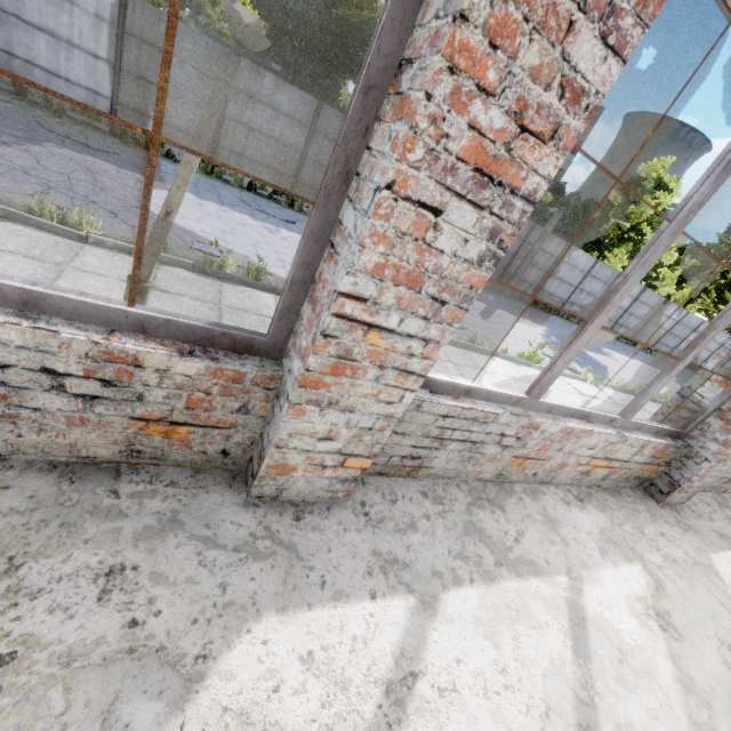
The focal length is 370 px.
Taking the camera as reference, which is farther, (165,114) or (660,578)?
(165,114)

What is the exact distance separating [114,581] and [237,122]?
50.3 ft

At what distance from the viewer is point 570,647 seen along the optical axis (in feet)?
6.77

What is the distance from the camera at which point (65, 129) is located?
9969mm

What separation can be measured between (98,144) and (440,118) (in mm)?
13108

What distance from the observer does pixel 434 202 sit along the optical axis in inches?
50.1

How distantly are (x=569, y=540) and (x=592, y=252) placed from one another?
2867 cm

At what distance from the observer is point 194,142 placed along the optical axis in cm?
254

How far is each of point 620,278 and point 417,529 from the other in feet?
6.63

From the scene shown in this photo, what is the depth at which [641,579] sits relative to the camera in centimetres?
284

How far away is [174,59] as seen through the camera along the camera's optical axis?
11.5 meters

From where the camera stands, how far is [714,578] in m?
3.31

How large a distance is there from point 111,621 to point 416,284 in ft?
5.50

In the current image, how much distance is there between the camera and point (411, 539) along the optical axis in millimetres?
2197

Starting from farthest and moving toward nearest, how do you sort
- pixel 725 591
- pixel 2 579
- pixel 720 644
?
pixel 725 591, pixel 720 644, pixel 2 579

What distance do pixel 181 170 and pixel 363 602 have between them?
299cm

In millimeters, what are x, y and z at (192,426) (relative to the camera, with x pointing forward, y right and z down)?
(1797, -851, 300)

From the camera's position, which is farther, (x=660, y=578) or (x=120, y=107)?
(x=120, y=107)

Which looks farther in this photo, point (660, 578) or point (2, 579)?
point (660, 578)

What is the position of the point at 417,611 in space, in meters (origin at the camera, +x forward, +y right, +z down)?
(1.84, 0.26, 1.24)

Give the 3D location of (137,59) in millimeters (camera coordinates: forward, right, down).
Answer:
(11250, -7014, -9404)

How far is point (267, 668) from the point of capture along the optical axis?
1.40 m

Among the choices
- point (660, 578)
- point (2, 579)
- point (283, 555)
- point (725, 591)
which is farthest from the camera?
point (725, 591)
